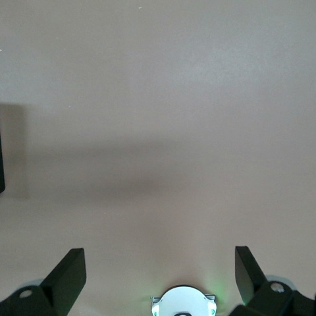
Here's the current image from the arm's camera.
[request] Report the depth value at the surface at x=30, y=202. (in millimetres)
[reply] It's roughly 710 millimeters from the lens.
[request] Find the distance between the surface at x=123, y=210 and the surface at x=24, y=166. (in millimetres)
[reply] It's about 281 millimeters.
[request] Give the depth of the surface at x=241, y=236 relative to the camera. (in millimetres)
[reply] Estimated at 679 millimeters.
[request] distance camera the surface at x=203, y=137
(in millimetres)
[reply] I'd say 627 millimeters.
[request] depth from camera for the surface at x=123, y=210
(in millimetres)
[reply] About 692 millimeters.
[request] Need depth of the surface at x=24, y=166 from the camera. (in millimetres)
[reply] Estimated at 687 millimeters.
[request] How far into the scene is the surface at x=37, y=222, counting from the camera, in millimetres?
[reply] That's 722 millimeters.
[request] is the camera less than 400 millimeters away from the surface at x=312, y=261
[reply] no
